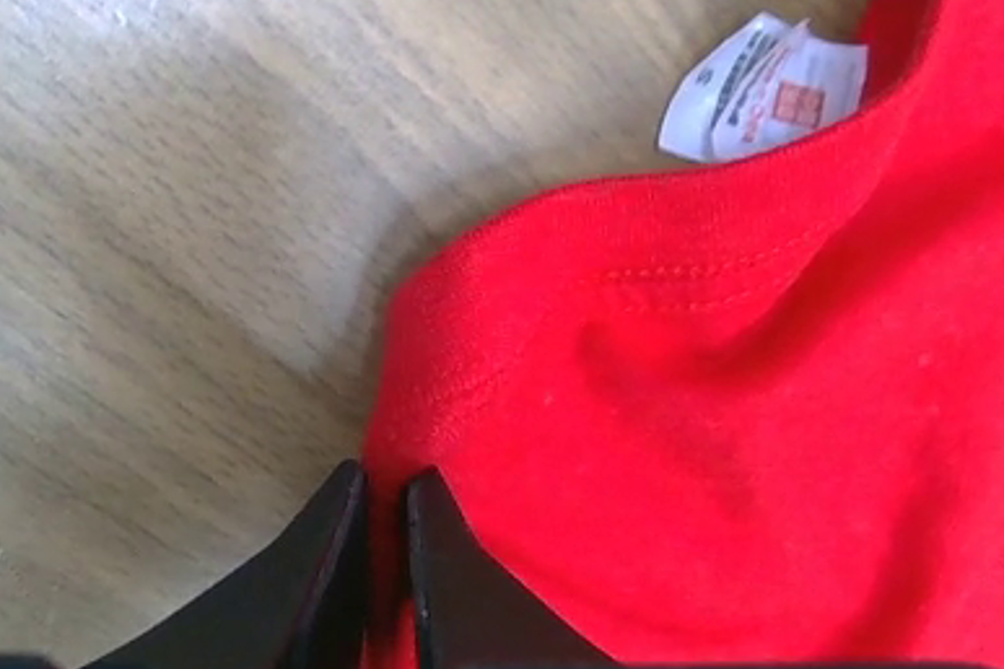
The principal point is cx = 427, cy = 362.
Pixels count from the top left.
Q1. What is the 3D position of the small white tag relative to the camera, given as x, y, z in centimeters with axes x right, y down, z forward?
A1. (5.5, -4.4, 15.9)

